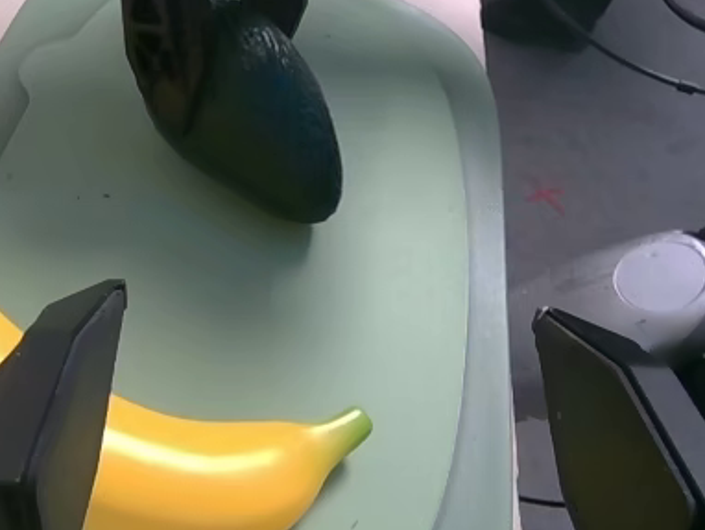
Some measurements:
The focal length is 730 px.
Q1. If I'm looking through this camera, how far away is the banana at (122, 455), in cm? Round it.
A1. 18 centimetres

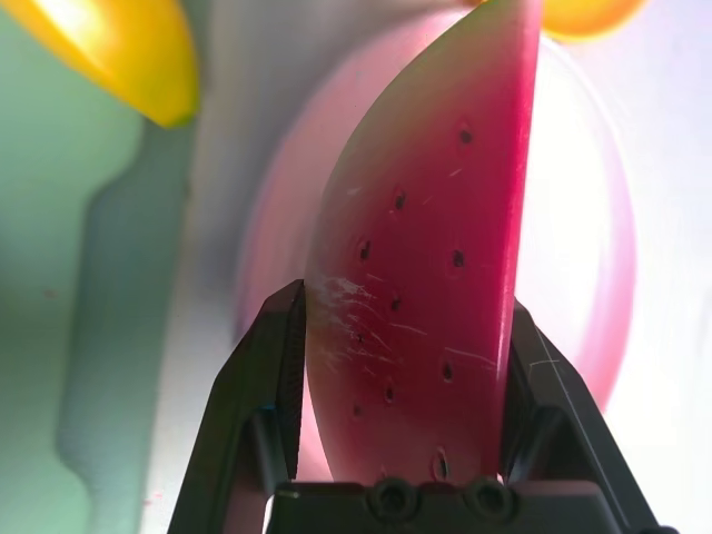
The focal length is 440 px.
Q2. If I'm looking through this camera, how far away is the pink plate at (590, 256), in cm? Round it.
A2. 21 centimetres

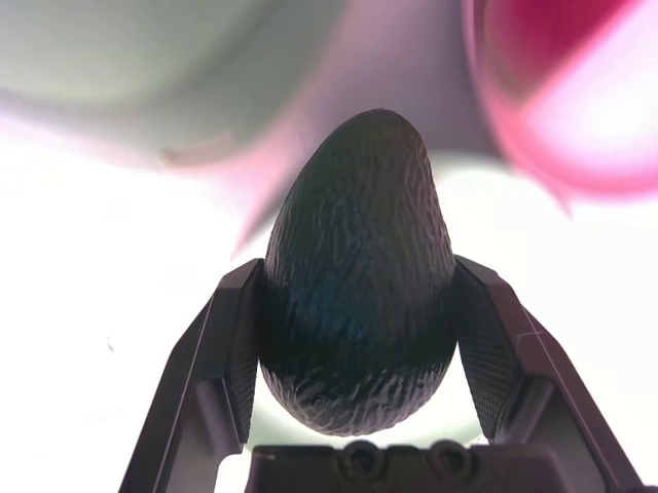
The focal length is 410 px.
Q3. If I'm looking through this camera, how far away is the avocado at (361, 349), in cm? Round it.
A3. 9 centimetres

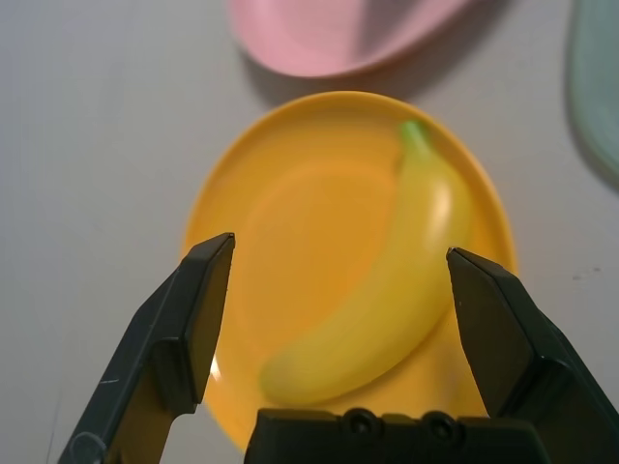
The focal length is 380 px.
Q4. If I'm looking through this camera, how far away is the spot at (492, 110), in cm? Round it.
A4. 16 centimetres

